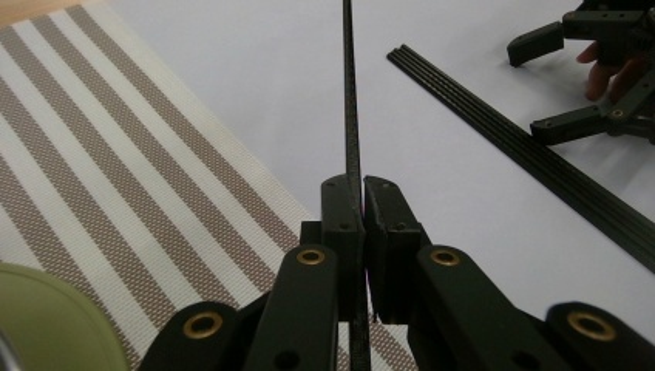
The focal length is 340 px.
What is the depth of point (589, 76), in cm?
28.6
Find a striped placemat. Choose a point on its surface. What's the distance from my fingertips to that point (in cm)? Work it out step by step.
Where the fingertips would meet: at (356, 207), depth ≈ 11.4 cm
Striped placemat: at (145, 212), depth ≈ 17.9 cm
Ahead = object depth - fingertip depth = 17.9 - 11.4 = 6.5 cm
Right of the fingertips ≈ -10.7 cm
Down from the fingertips ≈ 0.7 cm
Distance = sqrt(ahead^2 + right^2 + down^2) = sqrt(6.5^2 + (-10.7)^2 + 0.7^2) = 12.5 cm
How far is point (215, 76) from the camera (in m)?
0.23
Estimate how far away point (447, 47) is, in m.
0.29
